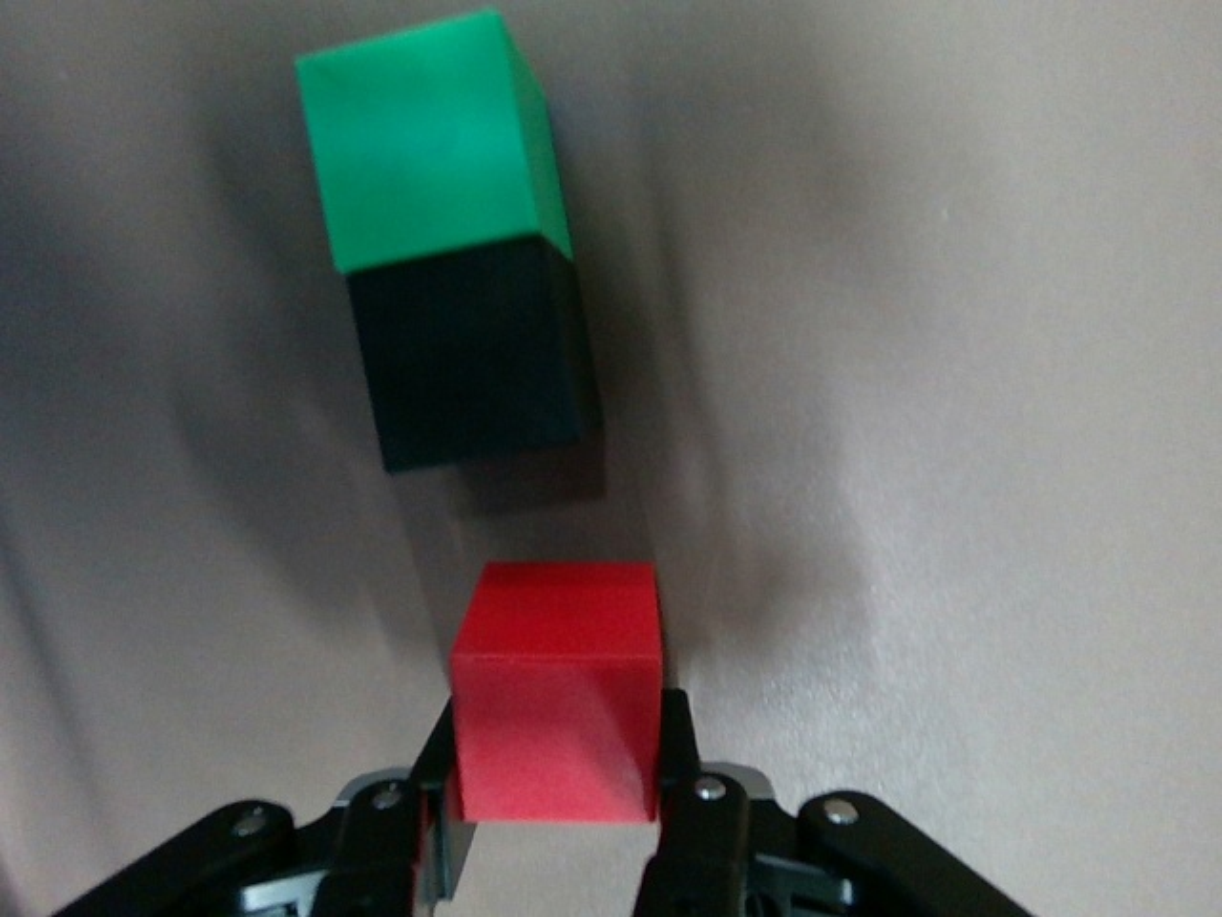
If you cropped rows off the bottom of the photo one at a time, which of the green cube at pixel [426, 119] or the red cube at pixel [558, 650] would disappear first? the red cube
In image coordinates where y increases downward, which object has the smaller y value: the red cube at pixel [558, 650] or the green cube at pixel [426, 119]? the green cube
